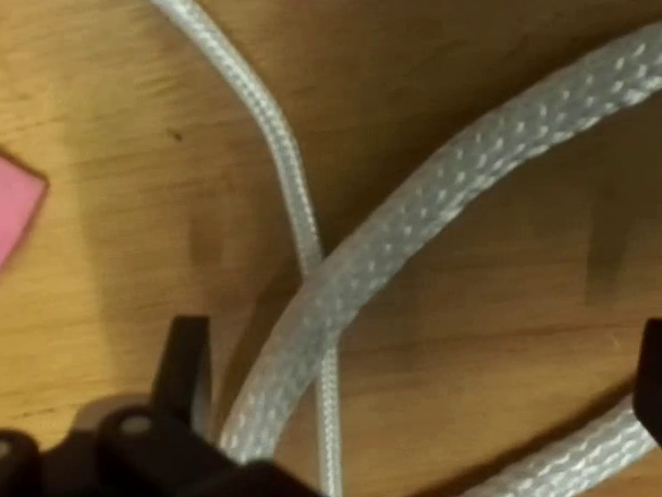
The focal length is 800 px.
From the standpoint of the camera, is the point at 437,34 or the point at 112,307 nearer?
the point at 437,34

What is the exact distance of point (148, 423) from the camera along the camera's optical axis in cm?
11.3

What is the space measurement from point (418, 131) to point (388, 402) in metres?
0.072

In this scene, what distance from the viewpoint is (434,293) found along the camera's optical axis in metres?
0.197

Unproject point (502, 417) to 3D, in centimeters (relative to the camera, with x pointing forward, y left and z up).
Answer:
(21.2, -4.4, -4.4)

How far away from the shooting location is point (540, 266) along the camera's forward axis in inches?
7.71

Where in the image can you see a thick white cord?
(481, 159)

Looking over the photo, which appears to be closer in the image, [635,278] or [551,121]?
[551,121]

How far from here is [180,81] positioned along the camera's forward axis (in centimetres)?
17.3

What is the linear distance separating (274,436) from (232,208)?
55mm

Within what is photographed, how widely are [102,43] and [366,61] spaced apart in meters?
0.057

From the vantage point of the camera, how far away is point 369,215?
0.188 meters

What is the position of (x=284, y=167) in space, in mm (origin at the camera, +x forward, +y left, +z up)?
(181, 11, 18)

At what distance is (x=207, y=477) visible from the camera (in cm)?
9.8

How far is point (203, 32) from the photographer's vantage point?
0.543 ft

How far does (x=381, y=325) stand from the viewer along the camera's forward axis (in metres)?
0.199

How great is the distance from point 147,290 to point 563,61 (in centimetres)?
10.9
